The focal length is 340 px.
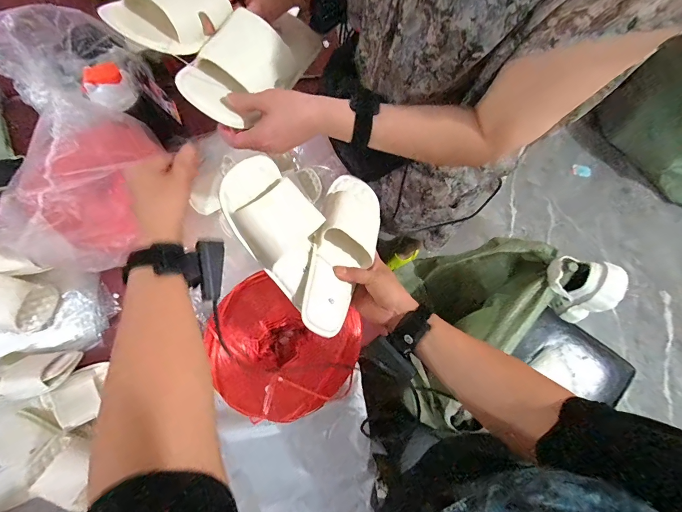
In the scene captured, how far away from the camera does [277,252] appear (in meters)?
0.454

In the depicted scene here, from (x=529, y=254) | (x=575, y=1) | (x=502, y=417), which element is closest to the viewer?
(x=575, y=1)

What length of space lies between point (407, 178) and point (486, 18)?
29.6 centimetres

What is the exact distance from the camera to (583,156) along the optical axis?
1.638 metres

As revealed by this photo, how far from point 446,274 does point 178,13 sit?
2.659 ft

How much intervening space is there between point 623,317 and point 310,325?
155.9cm

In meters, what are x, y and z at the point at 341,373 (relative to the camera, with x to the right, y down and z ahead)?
(0.002, 0.213, 0.619)

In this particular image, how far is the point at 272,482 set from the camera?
683 millimetres

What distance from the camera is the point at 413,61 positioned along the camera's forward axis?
400 millimetres

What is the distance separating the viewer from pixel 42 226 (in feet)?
2.067

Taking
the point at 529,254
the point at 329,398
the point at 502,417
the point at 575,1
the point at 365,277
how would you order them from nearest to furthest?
1. the point at 575,1
2. the point at 502,417
3. the point at 365,277
4. the point at 329,398
5. the point at 529,254

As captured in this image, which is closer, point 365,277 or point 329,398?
point 365,277

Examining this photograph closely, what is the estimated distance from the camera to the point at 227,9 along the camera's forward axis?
1.472ft

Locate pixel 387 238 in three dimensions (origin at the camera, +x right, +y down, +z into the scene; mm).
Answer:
(182, -70, 1347)

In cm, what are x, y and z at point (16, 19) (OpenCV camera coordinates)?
(-65.1, -47.5, 68.7)

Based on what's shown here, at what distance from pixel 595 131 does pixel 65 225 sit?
212.3cm

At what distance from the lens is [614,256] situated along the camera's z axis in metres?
1.548

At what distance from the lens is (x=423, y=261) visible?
38.30 inches

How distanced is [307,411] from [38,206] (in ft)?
2.078

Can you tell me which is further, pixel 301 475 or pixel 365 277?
pixel 301 475

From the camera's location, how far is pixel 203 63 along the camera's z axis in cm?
43.6

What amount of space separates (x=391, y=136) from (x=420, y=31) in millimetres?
112
